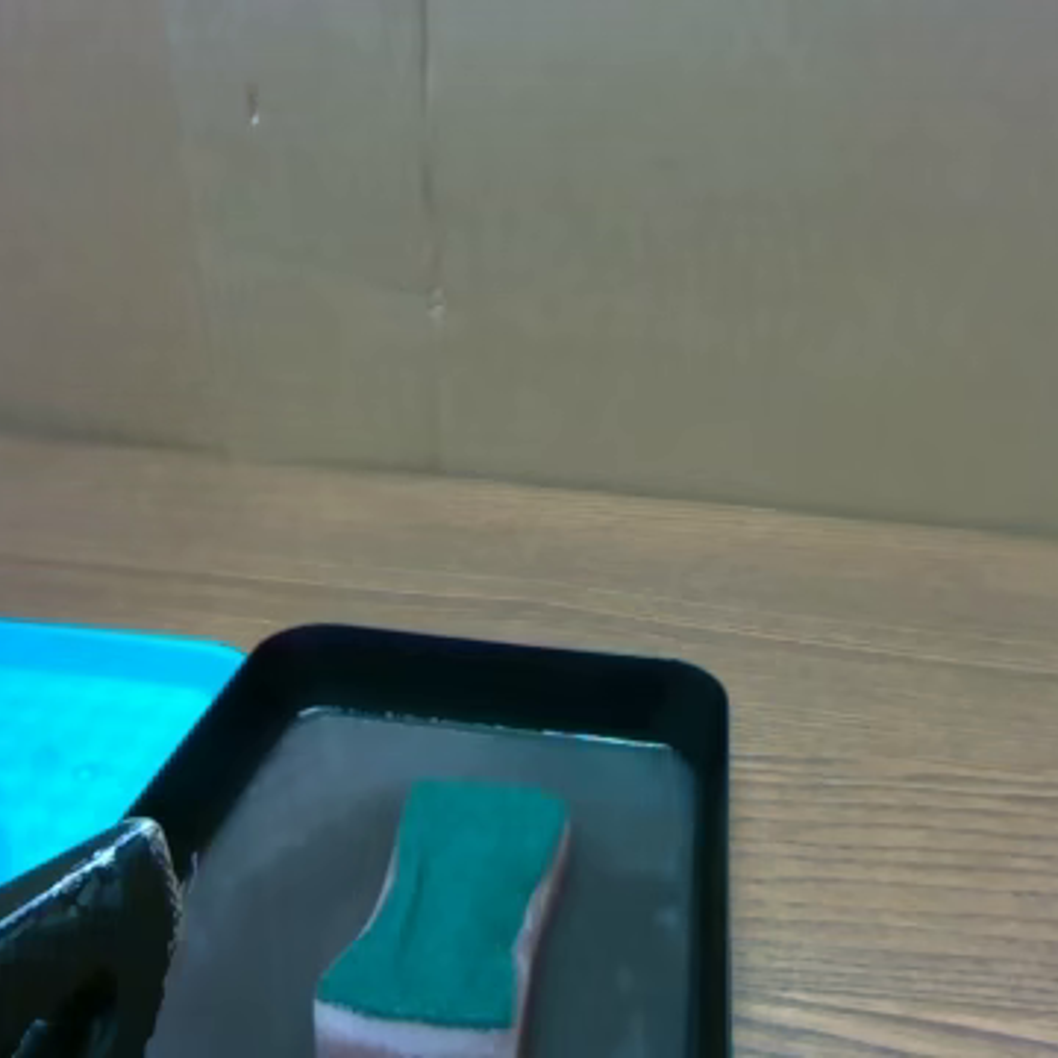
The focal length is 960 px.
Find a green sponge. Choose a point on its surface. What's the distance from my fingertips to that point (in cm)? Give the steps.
Where the fingertips would meet: pixel (624, 875), depth ≈ 9.5 cm
Green sponge: pixel (430, 968), depth ≈ 25.9 cm
Ahead = object depth - fingertip depth = 25.9 - 9.5 = 16.4 cm
Right of the fingertips ≈ -5.3 cm
Down from the fingertips ≈ 8.6 cm
Straight-line distance = √(ahead² + right² + down²) = √(16.4² + (-5.3)² + 8.6²) = 19.3 cm
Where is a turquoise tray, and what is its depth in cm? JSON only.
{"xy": [4, 721], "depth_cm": 38.1}
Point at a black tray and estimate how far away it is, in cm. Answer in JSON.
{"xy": [336, 680], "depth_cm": 39.4}
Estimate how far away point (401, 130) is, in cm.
54.0
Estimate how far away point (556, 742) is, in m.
0.392
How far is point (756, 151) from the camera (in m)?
0.526
